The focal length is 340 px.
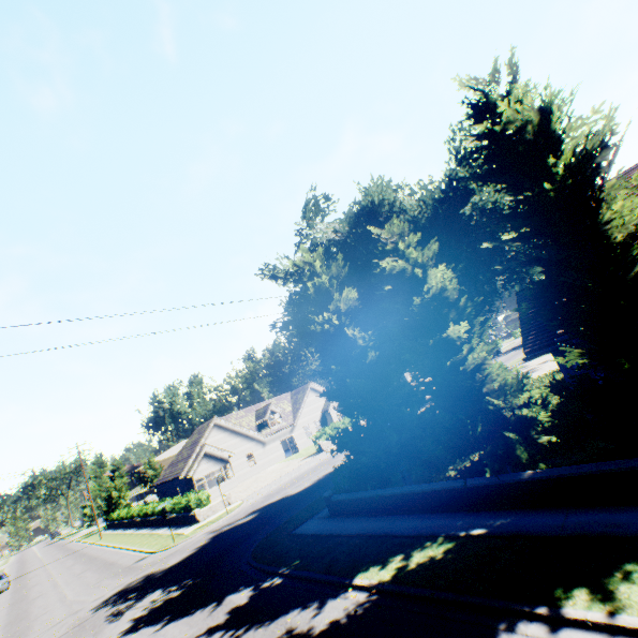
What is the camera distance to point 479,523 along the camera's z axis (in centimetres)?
865

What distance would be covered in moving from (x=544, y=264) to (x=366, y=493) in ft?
31.5

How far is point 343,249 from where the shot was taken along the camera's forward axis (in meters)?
17.1

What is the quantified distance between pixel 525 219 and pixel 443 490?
786 centimetres

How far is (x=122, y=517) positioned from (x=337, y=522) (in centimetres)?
4607

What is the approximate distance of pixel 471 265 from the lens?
1506 centimetres

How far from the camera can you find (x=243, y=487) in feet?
109

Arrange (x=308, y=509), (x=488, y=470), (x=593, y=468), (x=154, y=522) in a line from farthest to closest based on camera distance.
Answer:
(x=154, y=522) → (x=308, y=509) → (x=488, y=470) → (x=593, y=468)

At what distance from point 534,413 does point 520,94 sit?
817cm

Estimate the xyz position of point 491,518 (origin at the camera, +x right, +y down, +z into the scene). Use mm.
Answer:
(4437, 5125, 8659)

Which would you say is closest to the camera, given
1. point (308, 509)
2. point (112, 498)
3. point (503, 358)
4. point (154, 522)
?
point (308, 509)

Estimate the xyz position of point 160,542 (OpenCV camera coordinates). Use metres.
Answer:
(-11.17, 15.78, 23.86)

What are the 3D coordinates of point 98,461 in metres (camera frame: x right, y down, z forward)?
(-50.19, 32.59, 77.48)

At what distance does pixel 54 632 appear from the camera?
48.6 feet

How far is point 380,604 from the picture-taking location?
7.40m

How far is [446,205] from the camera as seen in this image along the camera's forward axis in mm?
14790

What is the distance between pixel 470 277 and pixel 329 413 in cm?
3484

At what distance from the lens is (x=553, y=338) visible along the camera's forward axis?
11.3 meters

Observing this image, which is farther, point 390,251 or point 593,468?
point 390,251

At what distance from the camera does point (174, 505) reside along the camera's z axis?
30.5m

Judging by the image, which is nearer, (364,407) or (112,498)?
(364,407)

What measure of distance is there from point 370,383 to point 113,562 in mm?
25487
